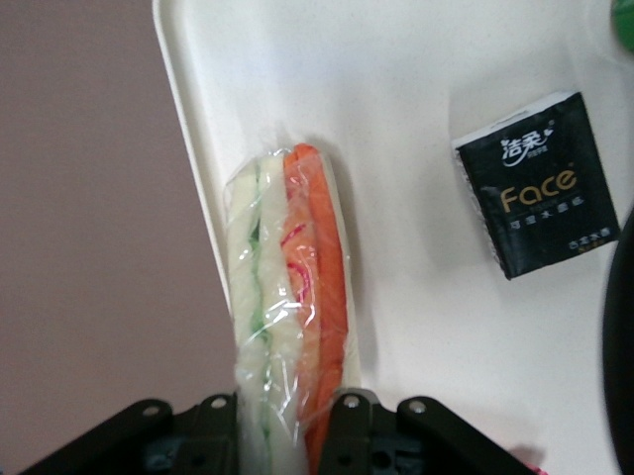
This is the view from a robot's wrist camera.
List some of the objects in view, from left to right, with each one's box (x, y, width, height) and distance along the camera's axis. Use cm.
- white plastic tray: [155, 0, 479, 475], 18.9 cm
- black tissue packet: [453, 93, 167, 186], 16.7 cm

